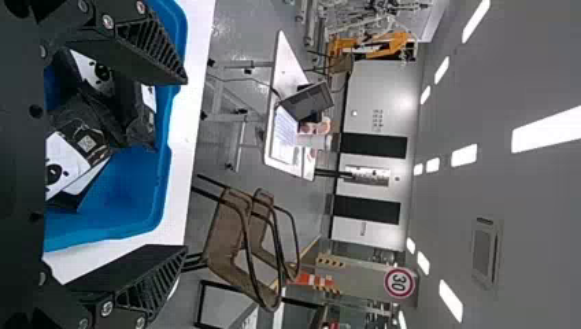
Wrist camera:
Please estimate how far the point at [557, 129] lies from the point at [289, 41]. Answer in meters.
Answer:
2.94 m
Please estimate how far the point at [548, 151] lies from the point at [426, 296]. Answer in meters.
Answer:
4.81 m
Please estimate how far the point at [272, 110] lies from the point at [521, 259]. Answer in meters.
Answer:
3.24 m
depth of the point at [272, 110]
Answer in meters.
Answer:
1.26 m
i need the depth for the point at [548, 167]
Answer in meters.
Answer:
2.76 m
